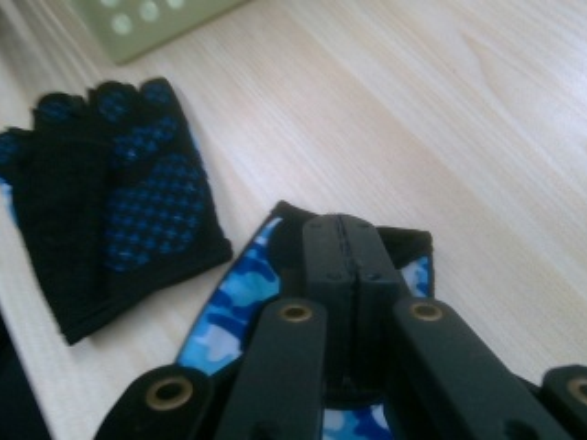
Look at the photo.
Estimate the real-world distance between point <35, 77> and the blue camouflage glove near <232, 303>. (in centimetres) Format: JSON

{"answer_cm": 17.3}

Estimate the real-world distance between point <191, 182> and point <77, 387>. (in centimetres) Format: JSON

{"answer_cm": 8.7}

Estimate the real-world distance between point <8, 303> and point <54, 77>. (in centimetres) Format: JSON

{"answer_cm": 12.2}

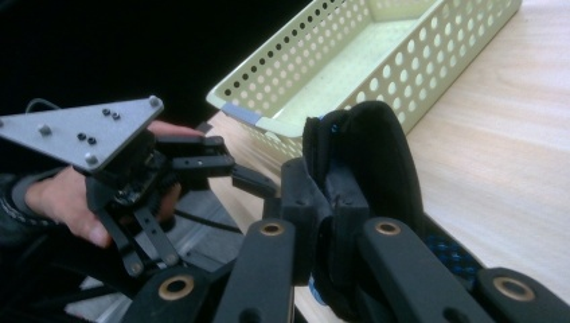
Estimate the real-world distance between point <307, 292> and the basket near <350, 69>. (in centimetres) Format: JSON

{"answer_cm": 28.5}

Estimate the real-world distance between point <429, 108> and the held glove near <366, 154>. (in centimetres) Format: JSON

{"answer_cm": 20.1}

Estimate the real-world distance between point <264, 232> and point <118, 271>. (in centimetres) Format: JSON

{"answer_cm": 46.7}

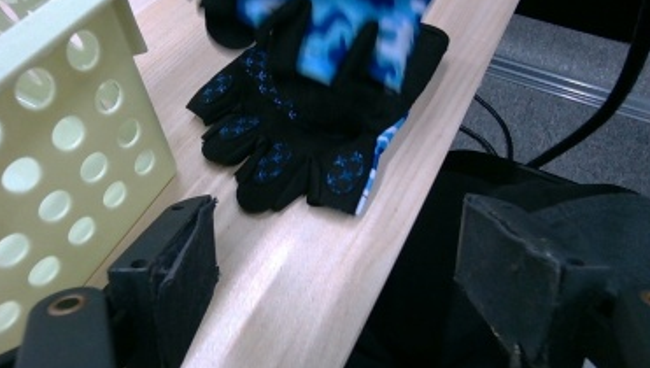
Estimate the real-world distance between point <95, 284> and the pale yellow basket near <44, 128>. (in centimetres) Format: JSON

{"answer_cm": 6.4}

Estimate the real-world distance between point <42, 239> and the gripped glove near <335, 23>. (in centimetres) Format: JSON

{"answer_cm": 11.3}

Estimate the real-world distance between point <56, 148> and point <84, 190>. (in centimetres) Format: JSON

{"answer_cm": 1.9}

